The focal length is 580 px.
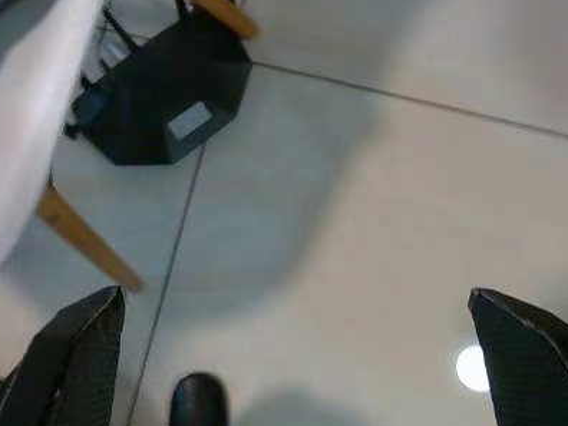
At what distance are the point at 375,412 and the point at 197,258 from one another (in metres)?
0.272

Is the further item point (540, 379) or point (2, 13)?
point (2, 13)

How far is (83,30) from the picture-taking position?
0.942 ft

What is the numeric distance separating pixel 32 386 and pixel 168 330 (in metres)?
0.627

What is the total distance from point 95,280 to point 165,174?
6.20 inches

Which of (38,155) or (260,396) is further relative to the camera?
(260,396)

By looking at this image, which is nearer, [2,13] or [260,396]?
[2,13]

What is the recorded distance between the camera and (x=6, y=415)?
0.069 meters

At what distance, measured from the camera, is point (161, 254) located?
2.276ft

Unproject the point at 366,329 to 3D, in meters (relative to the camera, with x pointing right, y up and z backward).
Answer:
(0.095, -0.136, -0.680)

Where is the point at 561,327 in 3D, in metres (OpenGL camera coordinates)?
(0.042, -0.018, -0.090)

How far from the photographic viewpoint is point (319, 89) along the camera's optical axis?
28.69 inches

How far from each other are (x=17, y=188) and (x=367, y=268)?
0.471m

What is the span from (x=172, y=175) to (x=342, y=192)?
207mm

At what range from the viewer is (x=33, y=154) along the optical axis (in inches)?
11.41

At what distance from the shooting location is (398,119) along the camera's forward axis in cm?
72.6

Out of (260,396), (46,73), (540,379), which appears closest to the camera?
(540,379)

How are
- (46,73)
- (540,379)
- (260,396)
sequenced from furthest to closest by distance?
(260,396) > (46,73) > (540,379)

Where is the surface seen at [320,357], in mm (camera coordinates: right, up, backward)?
(42, -169, -674)

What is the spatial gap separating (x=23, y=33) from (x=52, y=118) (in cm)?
4.7

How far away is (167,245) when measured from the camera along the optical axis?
0.695 m

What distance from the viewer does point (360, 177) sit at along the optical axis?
2.331 feet

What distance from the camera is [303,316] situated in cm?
68.1
